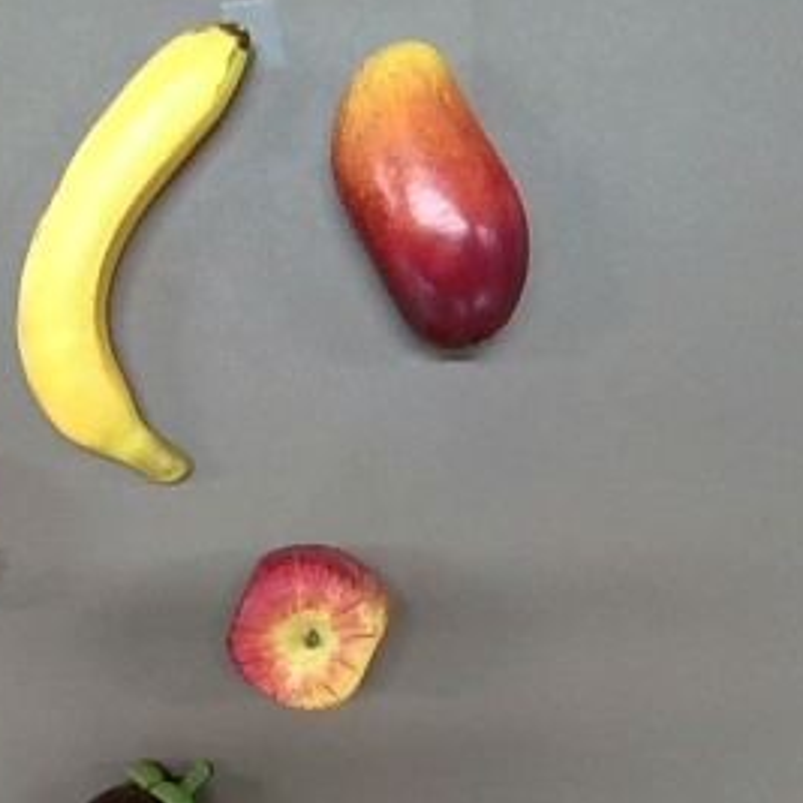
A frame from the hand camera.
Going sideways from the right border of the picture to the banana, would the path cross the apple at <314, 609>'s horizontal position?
Yes
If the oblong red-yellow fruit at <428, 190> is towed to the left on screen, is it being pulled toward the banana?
Yes
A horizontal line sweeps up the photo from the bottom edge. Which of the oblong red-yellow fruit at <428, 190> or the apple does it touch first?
The apple
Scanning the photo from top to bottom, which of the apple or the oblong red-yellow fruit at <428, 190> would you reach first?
The oblong red-yellow fruit
